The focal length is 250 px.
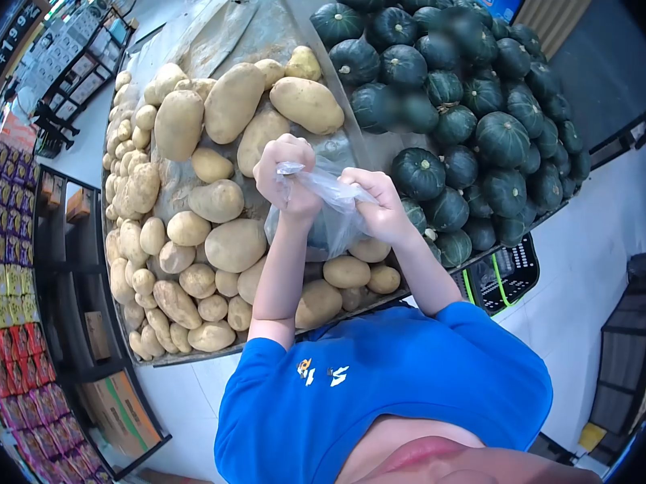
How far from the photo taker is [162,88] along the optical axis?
365mm

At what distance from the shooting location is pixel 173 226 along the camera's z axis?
405 millimetres

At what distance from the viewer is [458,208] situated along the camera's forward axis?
415mm

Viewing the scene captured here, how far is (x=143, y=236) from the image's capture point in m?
0.419

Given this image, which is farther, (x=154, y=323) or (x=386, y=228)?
(x=154, y=323)

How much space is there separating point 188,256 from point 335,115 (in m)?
0.398

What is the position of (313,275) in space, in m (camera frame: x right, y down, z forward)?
(-0.019, 0.070, 0.511)

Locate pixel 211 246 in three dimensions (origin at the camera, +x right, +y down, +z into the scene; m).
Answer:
(-0.197, 0.009, 0.410)

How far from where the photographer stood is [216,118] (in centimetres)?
34.5

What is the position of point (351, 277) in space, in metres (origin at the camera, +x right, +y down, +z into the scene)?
(0.053, 0.065, 0.451)

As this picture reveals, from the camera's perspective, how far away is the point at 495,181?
370 mm

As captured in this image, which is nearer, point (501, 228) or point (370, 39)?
point (370, 39)

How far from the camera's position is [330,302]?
17.92 inches

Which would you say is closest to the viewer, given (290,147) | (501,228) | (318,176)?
(290,147)

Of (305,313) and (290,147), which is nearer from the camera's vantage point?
(290,147)

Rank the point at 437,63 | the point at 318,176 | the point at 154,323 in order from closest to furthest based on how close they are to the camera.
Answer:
the point at 318,176 < the point at 437,63 < the point at 154,323

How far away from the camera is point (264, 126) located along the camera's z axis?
14.67 inches

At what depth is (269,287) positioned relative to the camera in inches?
12.68

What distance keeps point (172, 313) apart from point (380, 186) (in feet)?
1.605

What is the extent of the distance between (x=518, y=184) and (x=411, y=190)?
23.0 cm

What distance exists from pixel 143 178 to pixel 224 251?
0.247 meters

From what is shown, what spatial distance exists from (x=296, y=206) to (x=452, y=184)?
1.193 feet

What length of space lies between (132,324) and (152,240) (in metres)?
0.354
